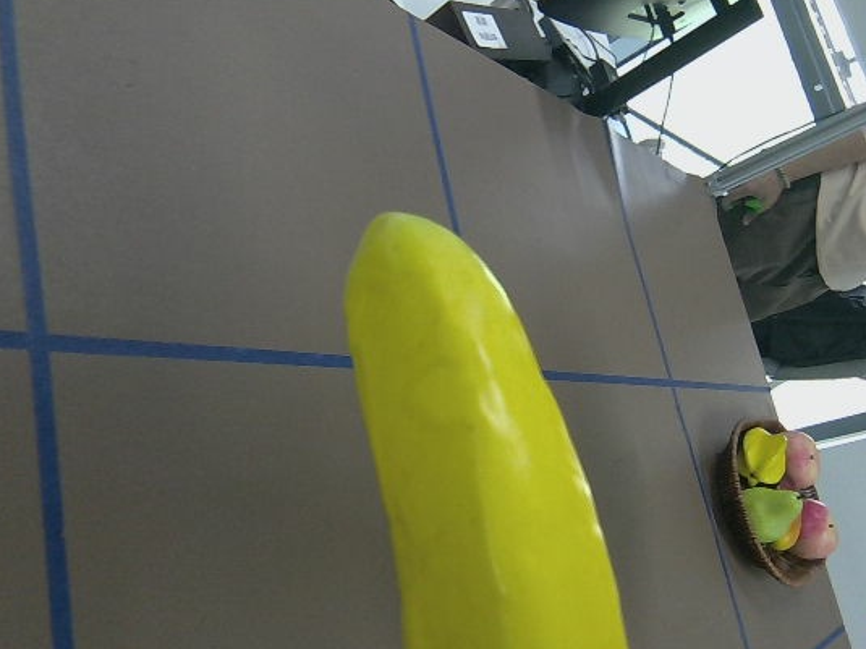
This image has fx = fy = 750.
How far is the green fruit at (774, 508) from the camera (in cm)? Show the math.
Actual size ≈ 6.2 cm
Opposite edges: (767, 487), (783, 534)
Apparent size = √((783 - 767)² + (534 - 487)²) = 50 px
Depth = focal length · actual size / apparent size = 750 · 6.2 / 50 = 93.0 cm
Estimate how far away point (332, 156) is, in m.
0.602
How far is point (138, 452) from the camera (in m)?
0.415
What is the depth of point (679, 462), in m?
0.890
